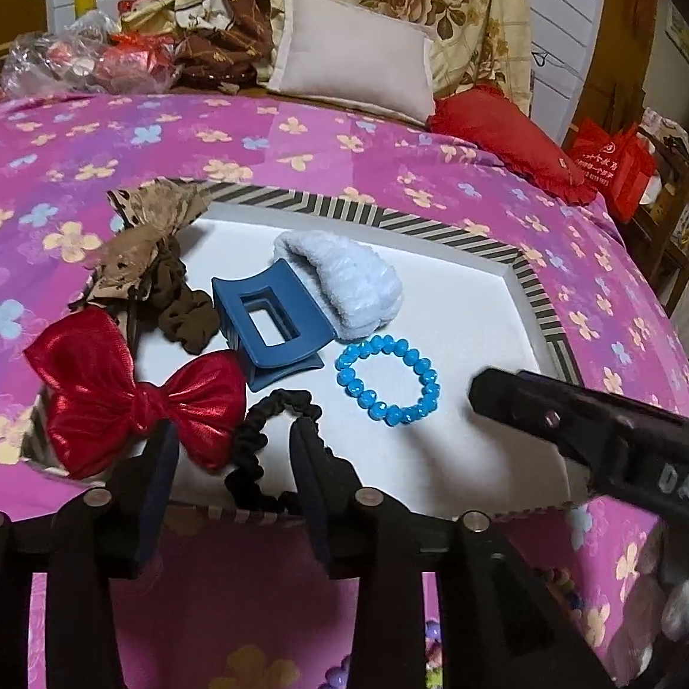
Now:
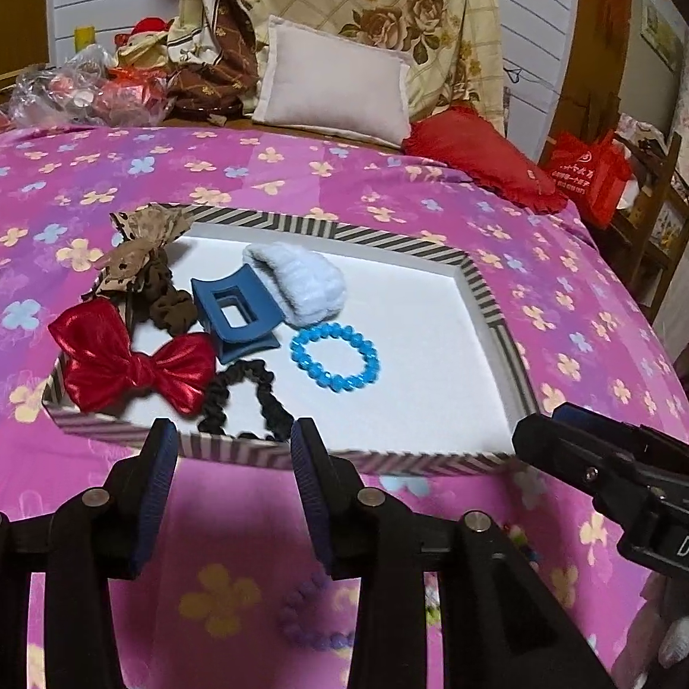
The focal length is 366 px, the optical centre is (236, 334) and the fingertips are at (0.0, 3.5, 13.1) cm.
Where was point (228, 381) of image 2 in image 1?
[264, 420]
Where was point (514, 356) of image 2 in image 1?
[574, 377]
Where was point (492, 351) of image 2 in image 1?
[549, 368]
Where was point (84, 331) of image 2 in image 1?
[73, 357]
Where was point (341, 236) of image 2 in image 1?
[386, 225]
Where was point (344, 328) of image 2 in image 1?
[398, 341]
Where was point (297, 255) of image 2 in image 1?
[344, 249]
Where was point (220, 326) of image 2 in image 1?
[251, 345]
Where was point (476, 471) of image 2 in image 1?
[533, 517]
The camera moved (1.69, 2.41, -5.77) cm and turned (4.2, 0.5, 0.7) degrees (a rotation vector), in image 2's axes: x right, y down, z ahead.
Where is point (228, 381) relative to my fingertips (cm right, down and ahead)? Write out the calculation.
Same point in image 1: (264, 420)
Lens distortion: small
With the camera's turn undone = (264, 420) rotated by (-4.2, -0.5, -0.7) degrees = (263, 448)
Disparity in y = 448 - 381 = 67 px
Pixels from centre = 448 - 334 = 114 px
Depth = (focal length * move down - pixels from centre * move ahead) / disparity = (366 * 2.41 - 114 * (-5.77)) / 67 = (882.06 - (-657.78)) / 67 = 1539.84 / 67 = 23.0 cm
Right of the camera = (x - centre x) * depth / focal length = (228 - 236) * 23.0 / 366 = -0.5 cm
Down from the camera = (y - centre y) * depth / focal length = (381 - 334) * 23.0 / 366 = 3.0 cm
Offset = (right, down, depth) - fingertips = (-0.5, 3.0, 23.0) - (0.0, 3.5, 13.1) = (-0.5, -0.5, 9.9) cm
Between the fingers? no
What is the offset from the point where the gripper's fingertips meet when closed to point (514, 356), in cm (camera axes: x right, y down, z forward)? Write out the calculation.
Same point in image 1: (574, 377)
Lens distortion: too large to triangulate
Depth by eye ≈ 23.2 cm
Right of the camera ≈ 22.4 cm
Down from the camera ≈ 1.7 cm
Offset = (right, down, depth) - fingertips = (22.4, 1.7, 23.2) - (0.0, 3.5, 13.1) = (22.4, -1.8, 10.1) cm
Between the fingers? no
